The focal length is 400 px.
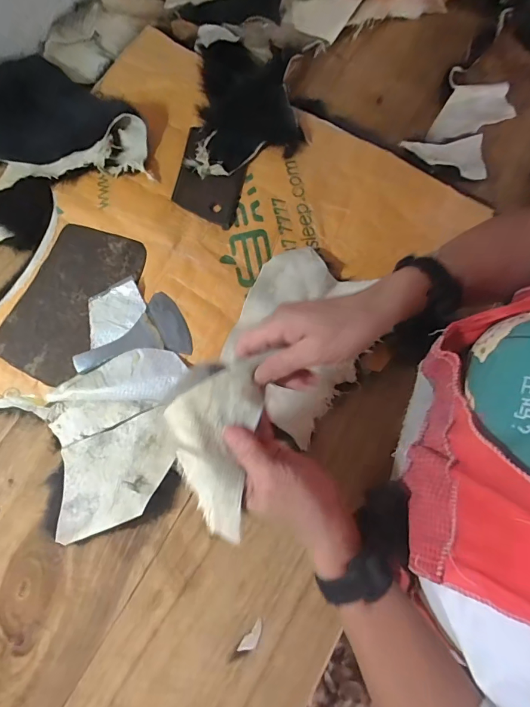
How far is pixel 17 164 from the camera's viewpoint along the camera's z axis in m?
0.540

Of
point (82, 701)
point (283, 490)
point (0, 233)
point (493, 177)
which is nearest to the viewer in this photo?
point (283, 490)

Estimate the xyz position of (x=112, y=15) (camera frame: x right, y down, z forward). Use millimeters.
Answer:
(-243, -535, 609)

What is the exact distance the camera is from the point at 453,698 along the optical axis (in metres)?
0.318

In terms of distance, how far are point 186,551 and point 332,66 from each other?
2.445ft

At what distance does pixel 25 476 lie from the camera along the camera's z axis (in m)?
0.452

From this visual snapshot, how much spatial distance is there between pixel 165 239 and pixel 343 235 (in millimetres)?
239

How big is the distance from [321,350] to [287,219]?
0.279 meters

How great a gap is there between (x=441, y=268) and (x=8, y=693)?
1.924 feet

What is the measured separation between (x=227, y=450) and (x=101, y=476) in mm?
191

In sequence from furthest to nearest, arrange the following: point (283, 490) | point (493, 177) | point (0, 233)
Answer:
1. point (493, 177)
2. point (0, 233)
3. point (283, 490)

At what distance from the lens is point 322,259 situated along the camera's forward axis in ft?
1.685

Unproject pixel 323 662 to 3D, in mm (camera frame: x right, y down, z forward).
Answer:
(57, 308, 417)

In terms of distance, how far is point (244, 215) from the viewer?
552mm

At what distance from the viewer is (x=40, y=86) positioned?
553 mm

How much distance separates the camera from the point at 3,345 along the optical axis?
1.561 ft

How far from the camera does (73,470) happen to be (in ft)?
1.446

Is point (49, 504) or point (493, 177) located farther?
point (493, 177)

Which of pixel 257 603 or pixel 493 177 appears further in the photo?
pixel 493 177

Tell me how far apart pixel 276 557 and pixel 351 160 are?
0.521 metres

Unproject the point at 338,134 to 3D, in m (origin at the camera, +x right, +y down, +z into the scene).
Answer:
(0.105, -0.318, 0.583)

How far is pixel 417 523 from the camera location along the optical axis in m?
0.314

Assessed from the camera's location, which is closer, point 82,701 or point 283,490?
point 283,490
